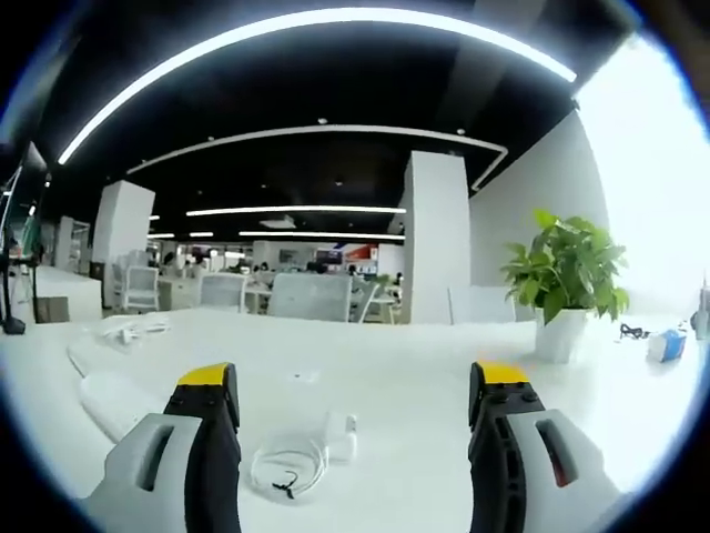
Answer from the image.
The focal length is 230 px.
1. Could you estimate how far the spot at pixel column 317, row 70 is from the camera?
about 1.55 m
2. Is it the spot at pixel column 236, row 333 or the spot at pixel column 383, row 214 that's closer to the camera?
the spot at pixel column 236, row 333
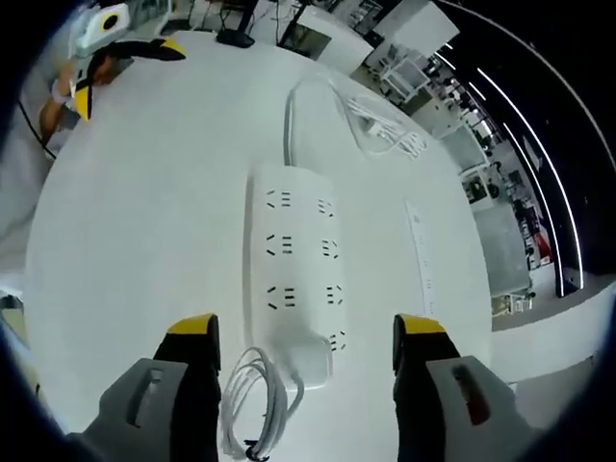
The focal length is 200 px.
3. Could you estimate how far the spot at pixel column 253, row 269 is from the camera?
about 0.17 m
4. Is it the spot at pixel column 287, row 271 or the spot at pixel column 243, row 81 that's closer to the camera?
the spot at pixel column 287, row 271
